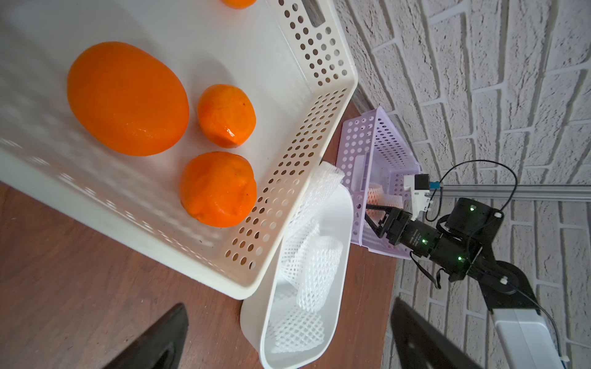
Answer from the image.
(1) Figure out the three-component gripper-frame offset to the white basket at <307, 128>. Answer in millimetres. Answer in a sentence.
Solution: To land the fingertips on the white basket at <307, 128>, translate the gripper 24 millimetres to the right, 25 millimetres up and 255 millimetres forward.
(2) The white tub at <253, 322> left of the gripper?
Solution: Yes
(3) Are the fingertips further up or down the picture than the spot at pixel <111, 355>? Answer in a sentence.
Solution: In the picture, the fingertips appear further up.
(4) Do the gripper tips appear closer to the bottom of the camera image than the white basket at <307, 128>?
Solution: Yes.
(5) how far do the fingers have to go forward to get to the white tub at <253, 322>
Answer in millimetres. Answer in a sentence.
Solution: Looking down the gripper's axis, the fingertips are behind the white tub at <253, 322> by 91 millimetres.
